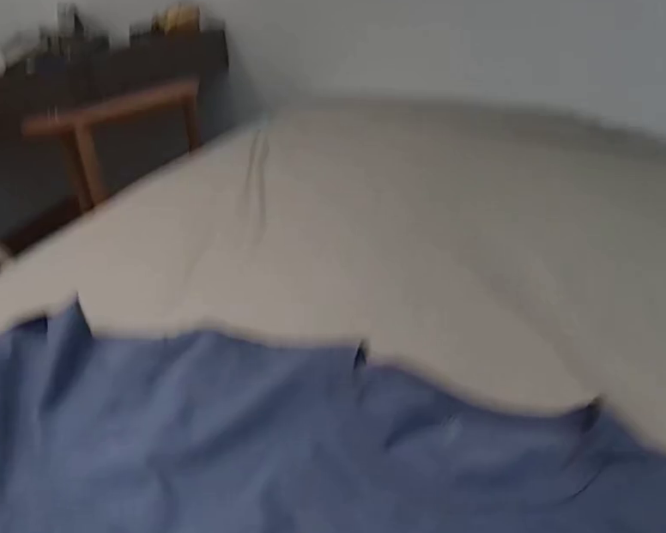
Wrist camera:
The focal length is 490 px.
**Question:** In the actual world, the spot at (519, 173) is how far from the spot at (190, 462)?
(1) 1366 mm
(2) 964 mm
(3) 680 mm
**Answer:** (3)

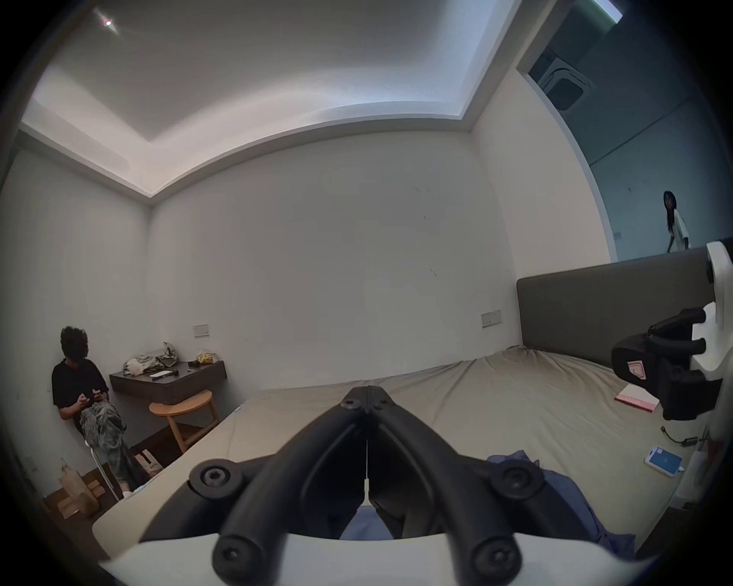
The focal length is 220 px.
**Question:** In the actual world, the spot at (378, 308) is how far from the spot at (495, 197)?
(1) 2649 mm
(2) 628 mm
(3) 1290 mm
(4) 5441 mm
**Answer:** (3)

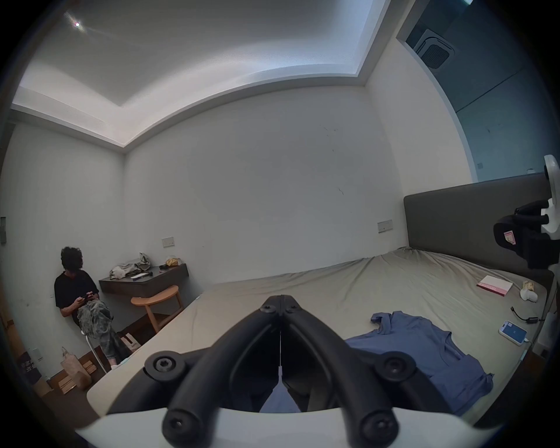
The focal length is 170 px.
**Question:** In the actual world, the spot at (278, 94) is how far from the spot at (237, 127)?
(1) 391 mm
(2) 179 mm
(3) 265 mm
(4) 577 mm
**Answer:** (4)

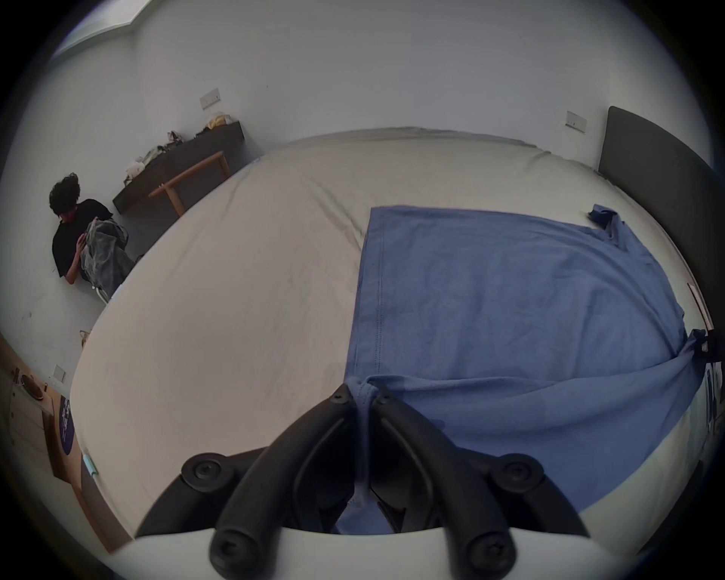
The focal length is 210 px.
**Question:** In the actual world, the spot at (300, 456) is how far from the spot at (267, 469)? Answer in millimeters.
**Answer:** 12 mm

